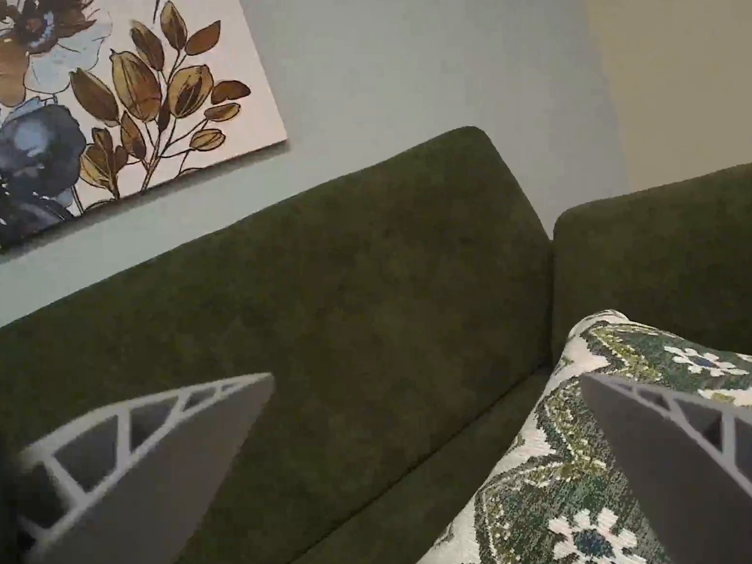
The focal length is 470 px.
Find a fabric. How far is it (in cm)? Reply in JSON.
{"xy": [389, 290], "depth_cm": 69.9}
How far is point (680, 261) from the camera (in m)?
0.58
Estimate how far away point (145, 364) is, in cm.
54.9
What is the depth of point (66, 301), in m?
0.56
